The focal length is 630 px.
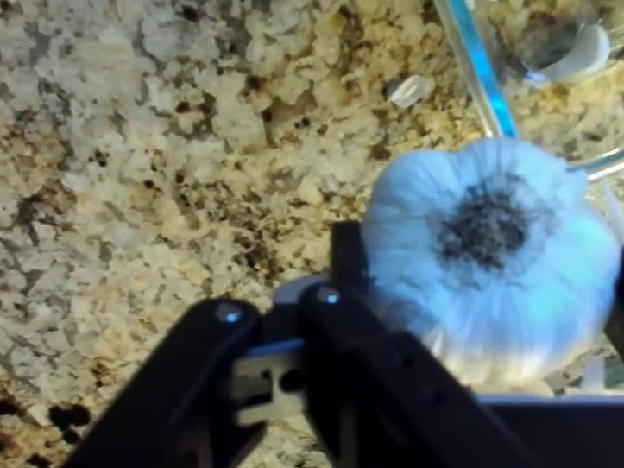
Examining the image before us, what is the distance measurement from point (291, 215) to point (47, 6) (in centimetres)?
13.4

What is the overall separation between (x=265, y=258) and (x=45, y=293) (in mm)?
112

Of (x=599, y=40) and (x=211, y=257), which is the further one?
(x=211, y=257)

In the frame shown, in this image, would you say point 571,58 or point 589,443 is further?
point 571,58

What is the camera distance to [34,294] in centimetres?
32.8

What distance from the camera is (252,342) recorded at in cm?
11.5

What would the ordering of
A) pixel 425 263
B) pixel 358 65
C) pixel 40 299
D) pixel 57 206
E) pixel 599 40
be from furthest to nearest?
pixel 40 299 > pixel 57 206 > pixel 358 65 > pixel 599 40 > pixel 425 263

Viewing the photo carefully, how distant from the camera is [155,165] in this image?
293mm

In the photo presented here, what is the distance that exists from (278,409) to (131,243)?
208 mm

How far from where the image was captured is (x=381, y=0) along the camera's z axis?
253 mm

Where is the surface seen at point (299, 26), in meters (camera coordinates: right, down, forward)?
(-0.005, -0.086, 0.260)

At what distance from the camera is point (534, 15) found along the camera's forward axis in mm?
250

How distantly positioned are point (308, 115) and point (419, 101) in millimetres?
49

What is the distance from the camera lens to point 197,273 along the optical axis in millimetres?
315

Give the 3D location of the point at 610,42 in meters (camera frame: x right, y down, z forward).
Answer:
(0.124, -0.079, 0.251)

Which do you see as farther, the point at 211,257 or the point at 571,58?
the point at 211,257

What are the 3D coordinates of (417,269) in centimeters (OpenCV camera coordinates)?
(2.2, 0.8, 13.3)

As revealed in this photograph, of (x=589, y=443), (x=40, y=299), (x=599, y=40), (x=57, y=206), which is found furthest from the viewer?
(x=40, y=299)

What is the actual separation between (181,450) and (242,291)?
9.06 inches

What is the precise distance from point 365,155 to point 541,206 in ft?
0.50

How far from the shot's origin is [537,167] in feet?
0.45

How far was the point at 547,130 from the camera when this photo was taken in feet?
0.88

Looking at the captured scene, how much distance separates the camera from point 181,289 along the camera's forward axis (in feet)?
1.05
